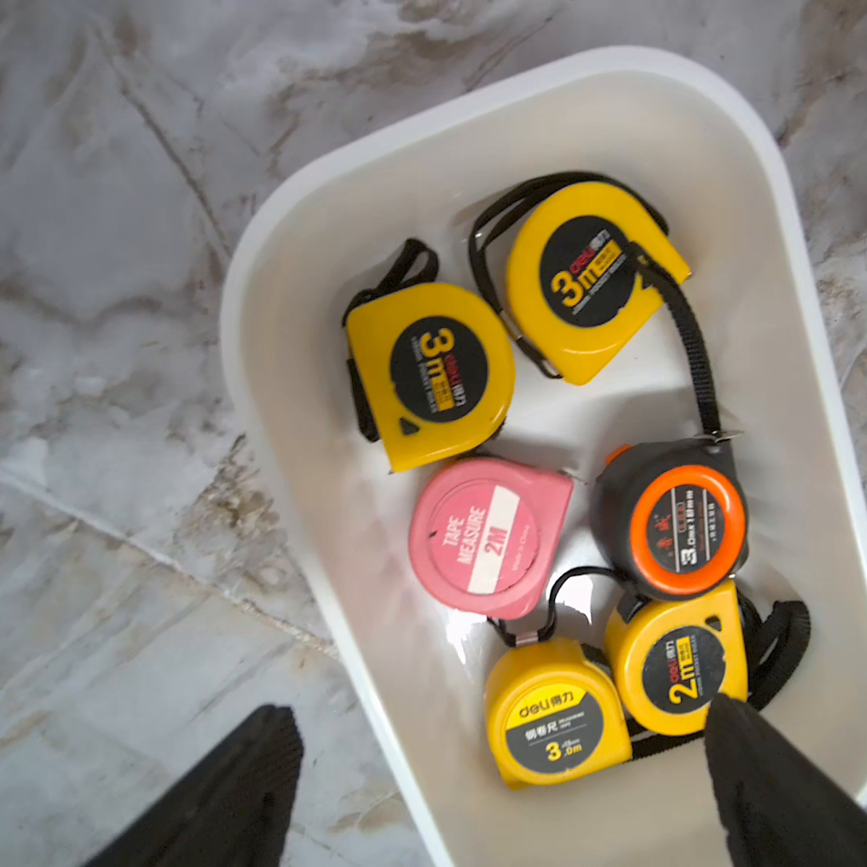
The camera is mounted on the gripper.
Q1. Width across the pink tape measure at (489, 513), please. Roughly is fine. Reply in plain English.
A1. Side to side, the width of the pink tape measure at (489, 513) is about 55 mm.

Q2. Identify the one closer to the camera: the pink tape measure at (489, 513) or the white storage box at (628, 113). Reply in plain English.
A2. Comparing the pink tape measure at (489, 513) and the white storage box at (628, 113), the smaller distance from the camera belongs to the white storage box.

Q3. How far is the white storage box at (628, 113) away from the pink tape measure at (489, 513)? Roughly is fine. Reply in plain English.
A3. The white storage box at (628, 113) and the pink tape measure at (489, 513) sit about 129 mm from each other.

